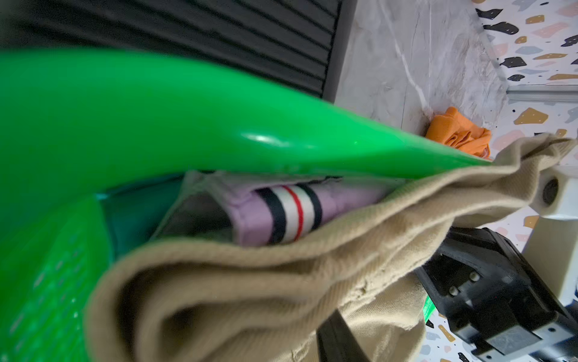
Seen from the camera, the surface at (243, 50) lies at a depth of 12 centimetres.
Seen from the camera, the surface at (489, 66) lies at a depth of 33 centimetres.
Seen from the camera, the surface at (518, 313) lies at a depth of 14 centimetres.
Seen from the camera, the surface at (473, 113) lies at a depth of 36 centimetres.
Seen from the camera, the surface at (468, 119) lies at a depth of 36 centimetres.
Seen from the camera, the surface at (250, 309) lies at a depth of 6 centimetres.
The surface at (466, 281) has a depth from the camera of 15 centimetres.
